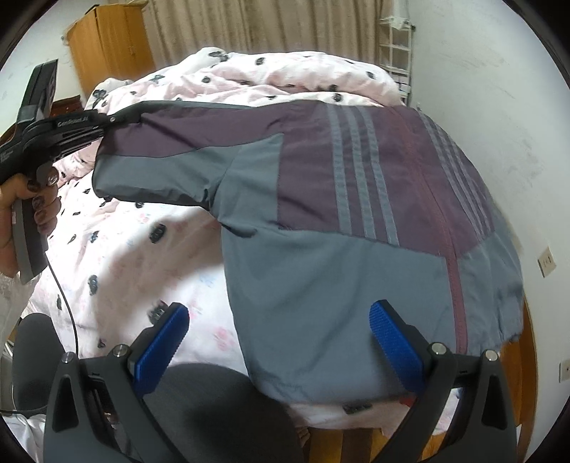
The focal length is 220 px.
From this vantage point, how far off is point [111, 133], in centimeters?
About 16.6 cm
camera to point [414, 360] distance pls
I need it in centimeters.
About 6.1 cm
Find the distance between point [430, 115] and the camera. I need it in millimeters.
About 1147 mm
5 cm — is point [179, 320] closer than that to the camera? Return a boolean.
False
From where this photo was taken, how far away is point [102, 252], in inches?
About 11.2 in
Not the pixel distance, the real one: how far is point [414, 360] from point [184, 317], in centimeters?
About 10.7 cm
